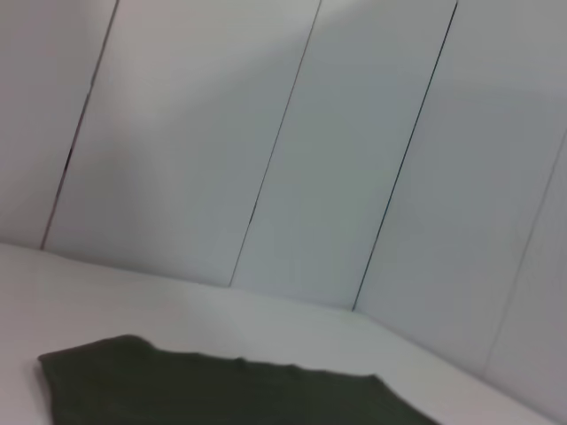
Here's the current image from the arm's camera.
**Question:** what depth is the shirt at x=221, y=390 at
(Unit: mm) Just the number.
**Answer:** 602

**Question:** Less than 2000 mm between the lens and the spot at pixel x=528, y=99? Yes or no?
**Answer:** Yes

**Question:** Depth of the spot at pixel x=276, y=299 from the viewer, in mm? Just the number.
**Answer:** 1185

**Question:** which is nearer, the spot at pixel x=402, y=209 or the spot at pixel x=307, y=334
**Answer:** spot at pixel x=307, y=334

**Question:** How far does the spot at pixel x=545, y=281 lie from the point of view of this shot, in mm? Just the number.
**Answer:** 1007

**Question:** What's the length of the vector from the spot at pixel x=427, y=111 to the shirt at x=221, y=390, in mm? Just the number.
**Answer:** 946

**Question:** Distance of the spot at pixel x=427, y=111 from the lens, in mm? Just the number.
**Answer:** 1319

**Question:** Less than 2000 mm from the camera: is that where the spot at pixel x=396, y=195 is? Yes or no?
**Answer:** Yes

